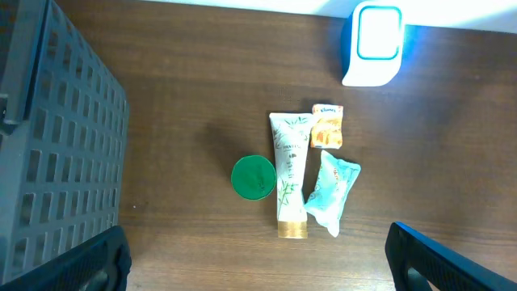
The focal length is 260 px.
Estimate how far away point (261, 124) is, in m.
0.480
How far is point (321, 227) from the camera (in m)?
0.457
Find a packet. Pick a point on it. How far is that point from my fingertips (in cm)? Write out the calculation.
Where the fingertips would meet: pixel (257, 238), depth ≈ 9.5 cm
Packet: pixel (338, 174), depth ≈ 43.7 cm
Forward = object depth - fingertip depth = 43.7 - 9.5 = 34.2 cm
Right of the fingertips ≈ 13.1 cm
Down from the fingertips ≈ 1.3 cm
Total distance = √(forward² + right² + down²) = √(34.2² + 13.1² + 1.3²) = 36.6 cm
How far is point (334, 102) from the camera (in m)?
0.494
